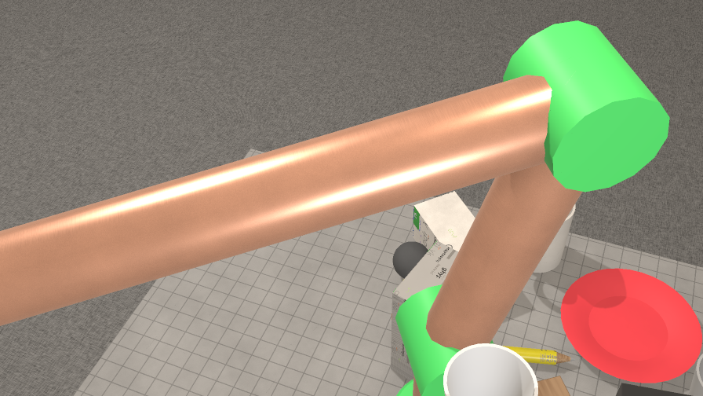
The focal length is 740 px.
Do you think the plate at pixel (631, 325) or the surface at (439, 67) is closer to the camera?

the plate at pixel (631, 325)

Which one's nearer, the surface at (591, 232) or the ball at pixel (408, 257)?

the ball at pixel (408, 257)

When you look at this photo, can you tell me which of the two, the surface at (417, 280) or the surface at (650, 293), is positioned farther away from the camera that took it?

the surface at (650, 293)

Checking: how far is the surface at (544, 148) from my camera right now?

21.3 in

What's the distance from my viewpoint to the surface at (397, 246)?

43.9 in

